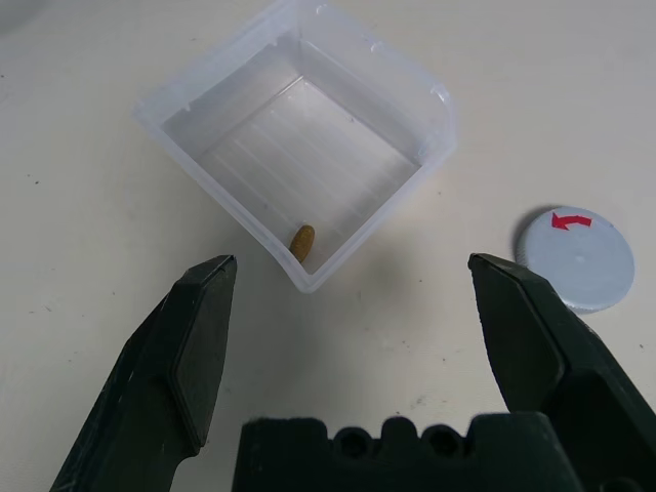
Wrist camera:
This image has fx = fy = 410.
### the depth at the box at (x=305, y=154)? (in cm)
The distance from the camera to the box at (x=305, y=154) is 21.3 cm.

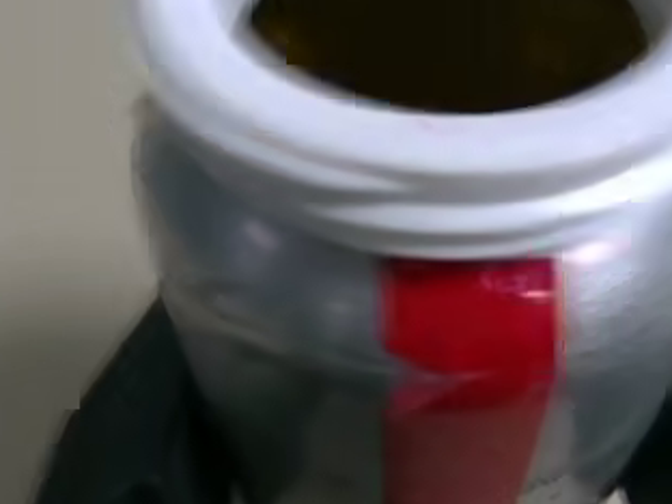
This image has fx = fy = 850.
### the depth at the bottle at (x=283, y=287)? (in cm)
The distance from the camera to the bottle at (x=283, y=287) is 6.4 cm.

